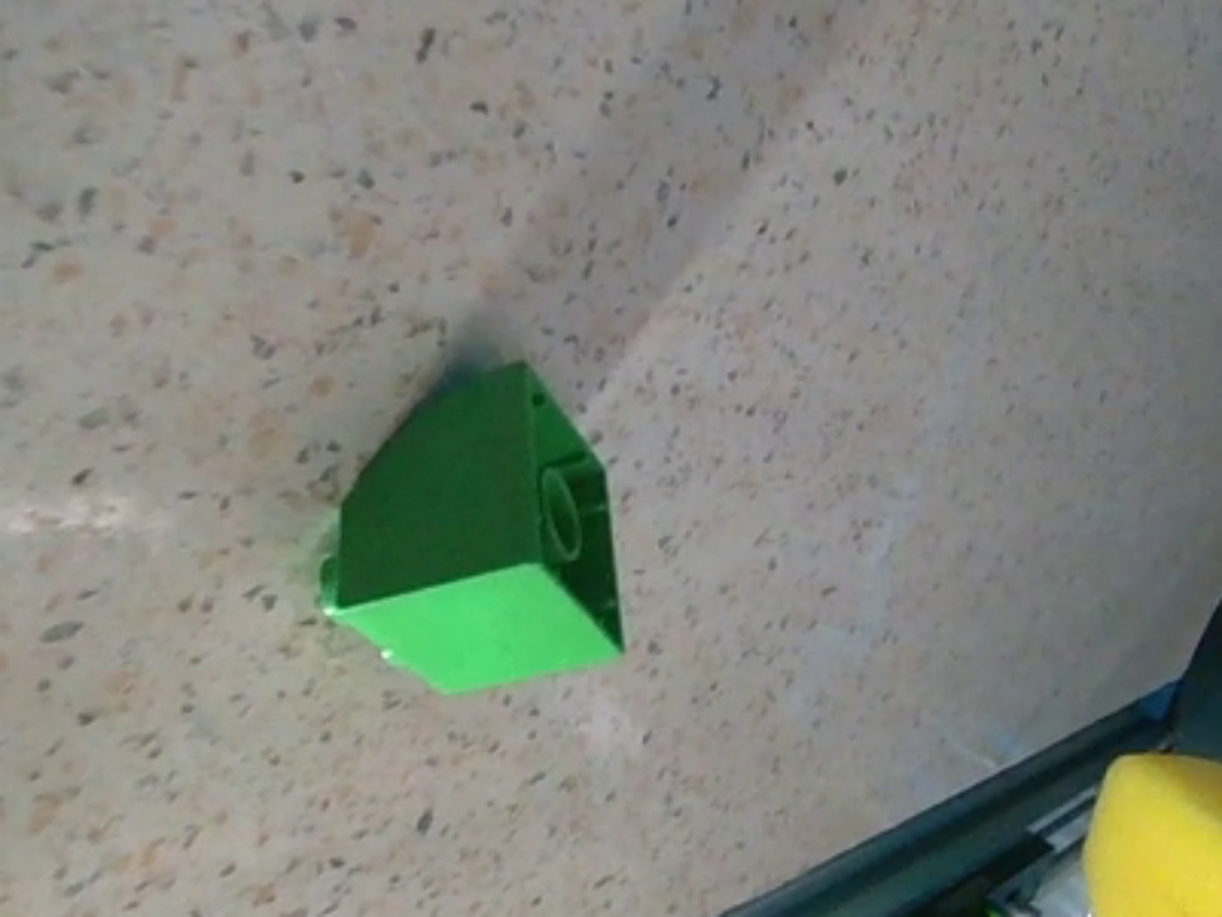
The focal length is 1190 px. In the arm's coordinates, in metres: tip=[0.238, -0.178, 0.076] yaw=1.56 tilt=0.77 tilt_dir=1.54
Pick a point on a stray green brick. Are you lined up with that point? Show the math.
Stray green brick: at (486, 534)
Where the gripper would land if lowered straight down: (106, 482)
Offset right in the picture ≈ 0.036 m
Offset up in the picture ≈ -0.013 m
Picture right, in the arm's axes = (cos(yaw), sin(yaw)) = (cos(1.56), sin(1.56)) = (0.011, 1.000)
Picture up, in the arm's axes = (-sin(yaw), cos(yaw)) = (-1.000, 0.011)
Move = offset right × picture right + offset up × picture up = 0.036 × (0.011, 1.000) + (-0.013) × (-1.000, 0.011) = (0.013, 0.036) m
Target = tip + move = (0.238, -0.178) + (0.013, 0.036) = (0.251, -0.142) m
Distance to move = √(0.013² + 0.036²) = 0.038 m
Lined up (within 0.02 m)? 0.038 ≥ 0.02, so no
